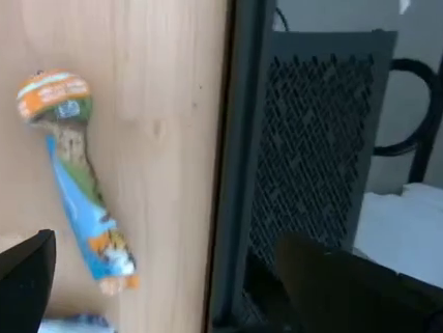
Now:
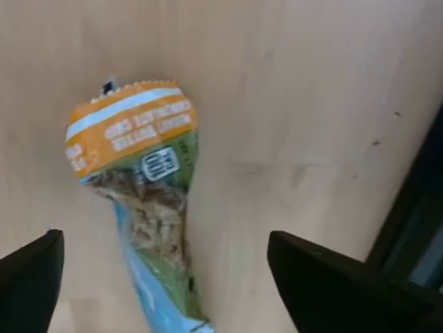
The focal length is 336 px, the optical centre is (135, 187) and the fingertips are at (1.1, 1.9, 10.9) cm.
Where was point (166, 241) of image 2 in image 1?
[76, 152]
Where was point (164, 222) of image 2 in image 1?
[73, 141]
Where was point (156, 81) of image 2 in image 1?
[66, 70]
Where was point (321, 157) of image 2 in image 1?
[167, 114]
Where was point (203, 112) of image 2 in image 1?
[95, 90]
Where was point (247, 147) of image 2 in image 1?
[125, 111]
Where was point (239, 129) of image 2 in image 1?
[117, 99]
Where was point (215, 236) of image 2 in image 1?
[114, 172]
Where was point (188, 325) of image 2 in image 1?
[97, 213]
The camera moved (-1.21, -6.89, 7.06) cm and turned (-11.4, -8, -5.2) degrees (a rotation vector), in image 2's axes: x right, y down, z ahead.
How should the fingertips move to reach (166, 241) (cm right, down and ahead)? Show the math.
In image 1: (76, 152)
Lens distortion: small
With the camera's turn undone = (76, 152) rotated by (11.4, 8, 5.2) degrees = (129, 80)
Parallax in y = 80 - 241 = -161 px
Pixels from centre = 80 - 187 = -107 px
Depth = (focal length × move down - pixels from centre × move ahead) / parallax = (336 × (-6.89) - (-107) × 7.06) / (-161) = (-2315.04 - (-755.42)) / (-161) = -1559.62 / (-161) = 9.7 cm
Right of the camera = (x - centre x) × depth / focal length = (166 - 135) × 9.7 / 336 = 0.9 cm
Down from the camera = (y - centre y) × depth / focal length = (241 - 187) × 9.7 / 336 = 1.6 cm
From the fingertips = (right, down, depth) - fingertips = (0.9, 1.6, 9.7) - (1.1, 1.9, 10.9) = (-0.2, -0.3, -1.2) cm
Between the fingers? yes
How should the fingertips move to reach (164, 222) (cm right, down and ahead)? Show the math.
In image 1: (73, 141)
Lens distortion: small
With the camera's turn undone = (73, 141) rotated by (11.4, 8, 5.2) degrees = (126, 68)
Parallax in y = 68 - 222 = -154 px
Pixels from centre = 68 - 187 = -119 px
Depth = (focal length × move down - pixels from centre × move ahead) / parallax = (336 × (-6.89) - (-119) × 7.06) / (-154) = (-2315.04 - (-840.14)) / (-154) = -1474.9 / (-154) = 9.6 cm
Right of the camera = (x - centre x) × depth / focal length = (164 - 135) × 9.6 / 336 = 0.8 cm
Down from the camera = (y - centre y) × depth / focal length = (222 - 187) × 9.6 / 336 = 1.0 cm
From the fingertips = (right, down, depth) - fingertips = (0.8, 1.0, 9.6) - (1.1, 1.9, 10.9) = (-0.3, -0.9, -1.3) cm
Between the fingers? maybe
